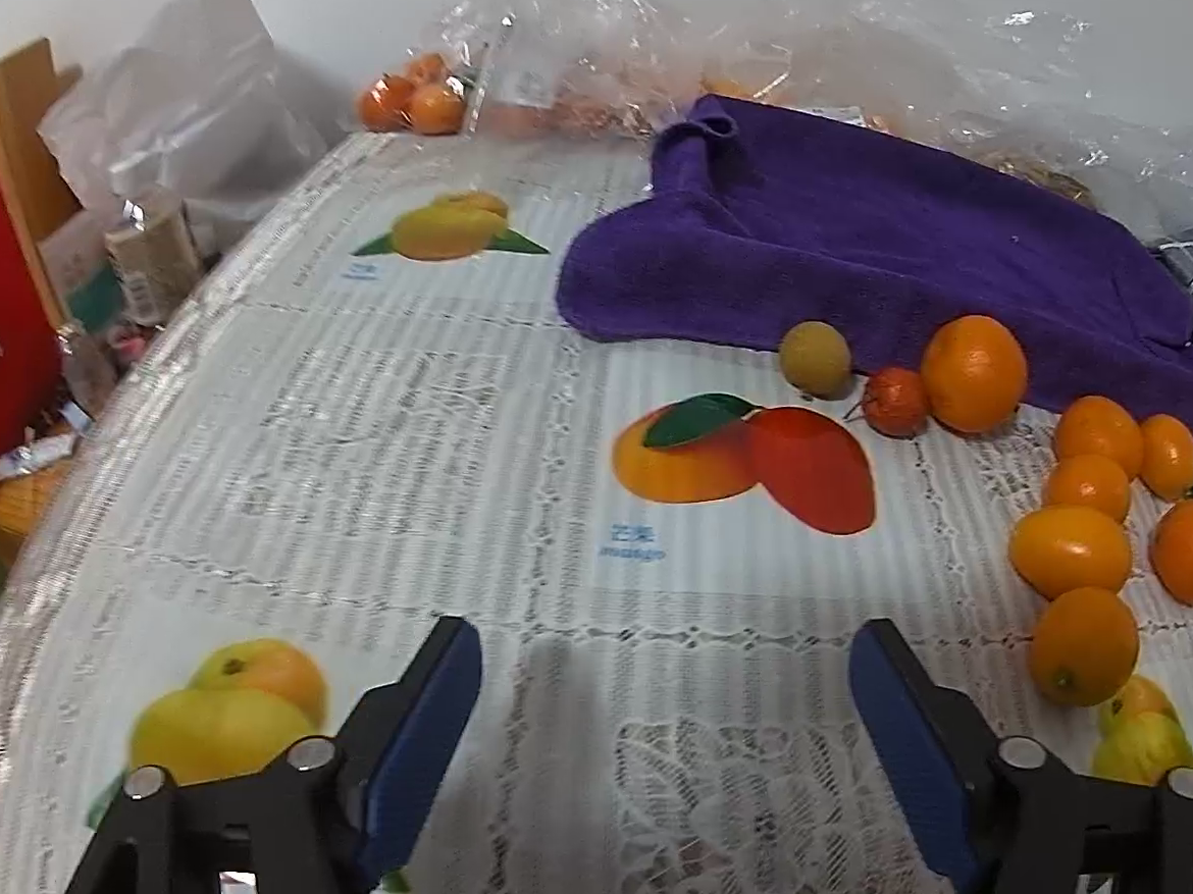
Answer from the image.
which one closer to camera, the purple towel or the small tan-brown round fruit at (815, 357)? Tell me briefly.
Pretty sure it's the small tan-brown round fruit.
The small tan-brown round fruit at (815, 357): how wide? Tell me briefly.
1.0in or so.
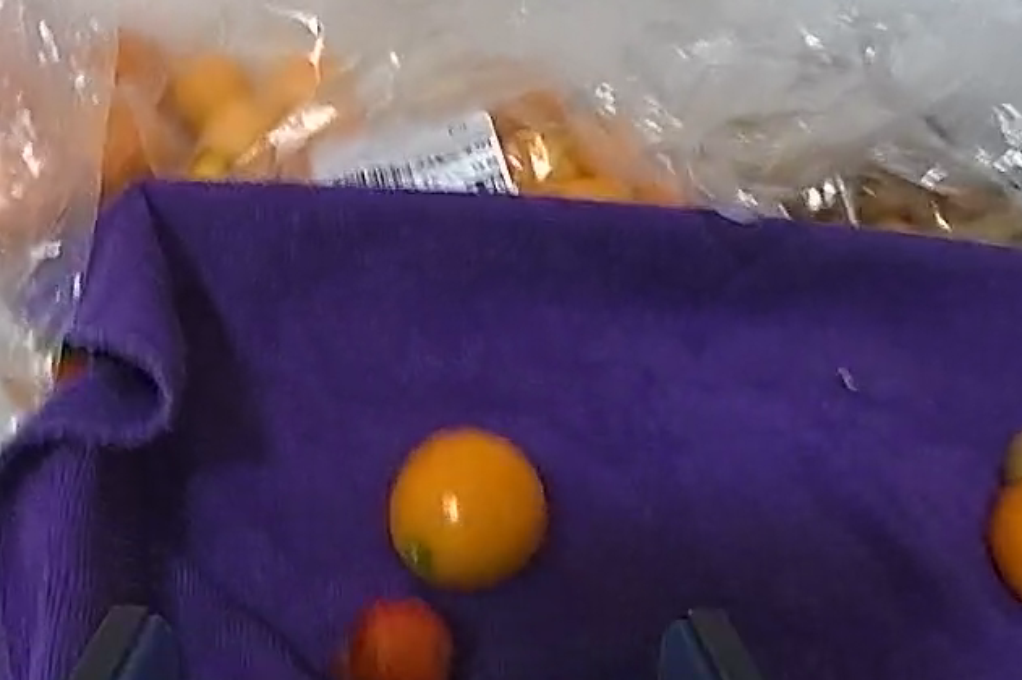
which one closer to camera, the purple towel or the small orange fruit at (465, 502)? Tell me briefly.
Pretty sure it's the small orange fruit.
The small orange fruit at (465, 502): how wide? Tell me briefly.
1.3in or so.
